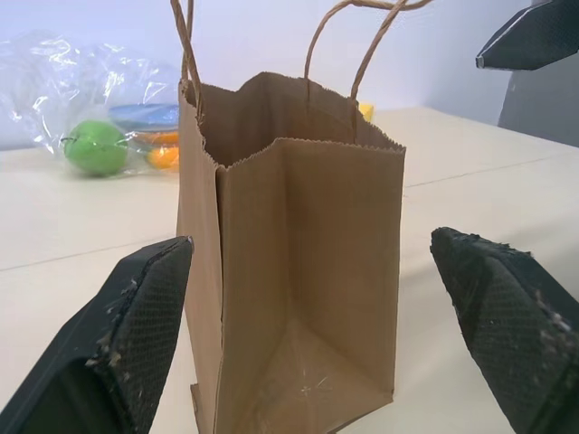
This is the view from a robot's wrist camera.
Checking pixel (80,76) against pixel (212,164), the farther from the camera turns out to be pixel (80,76).
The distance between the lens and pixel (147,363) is 6.8 cm.
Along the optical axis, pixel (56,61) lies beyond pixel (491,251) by 39.6 cm.
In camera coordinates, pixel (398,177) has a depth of 14.6 cm.
